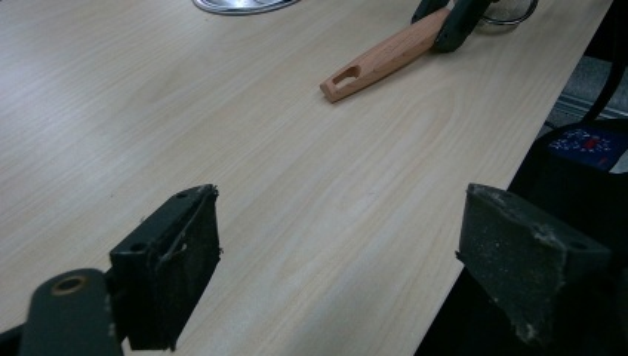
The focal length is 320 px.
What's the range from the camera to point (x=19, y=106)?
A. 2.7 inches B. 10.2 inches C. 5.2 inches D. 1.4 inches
B.
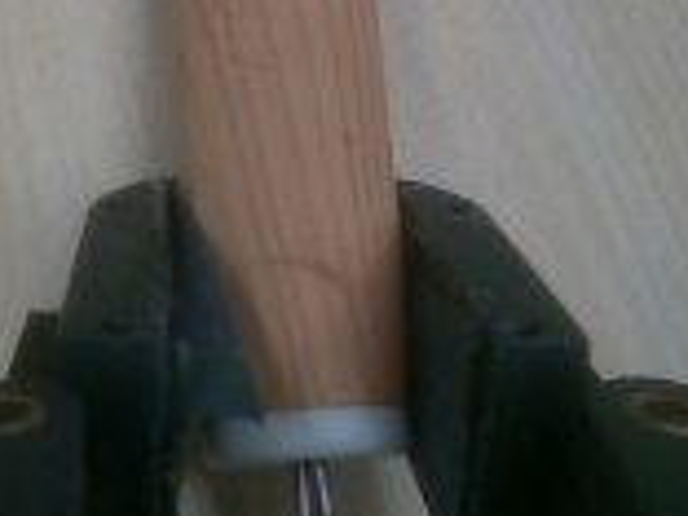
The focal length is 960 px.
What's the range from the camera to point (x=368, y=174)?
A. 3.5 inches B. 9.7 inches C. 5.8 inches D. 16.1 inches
A.
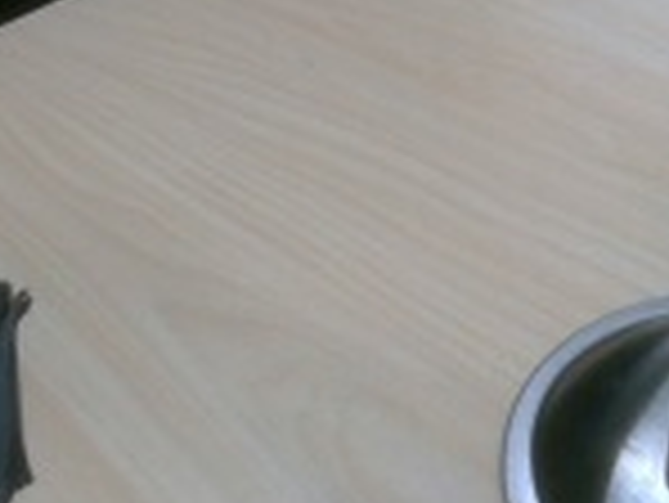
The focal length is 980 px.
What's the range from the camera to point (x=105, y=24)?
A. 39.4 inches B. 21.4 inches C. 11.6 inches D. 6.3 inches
B.
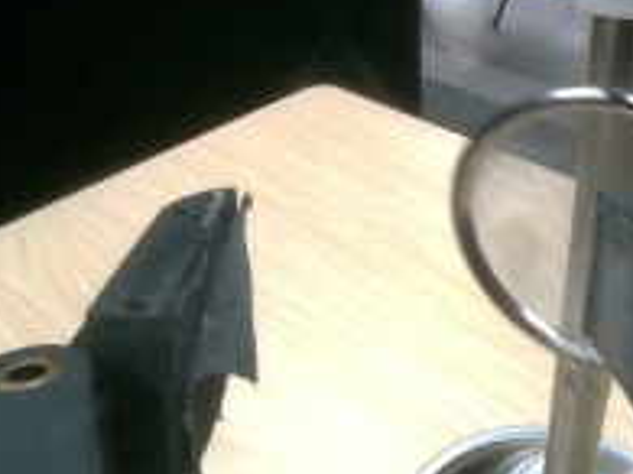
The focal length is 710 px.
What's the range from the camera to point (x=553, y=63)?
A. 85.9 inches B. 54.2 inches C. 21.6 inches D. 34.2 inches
A.
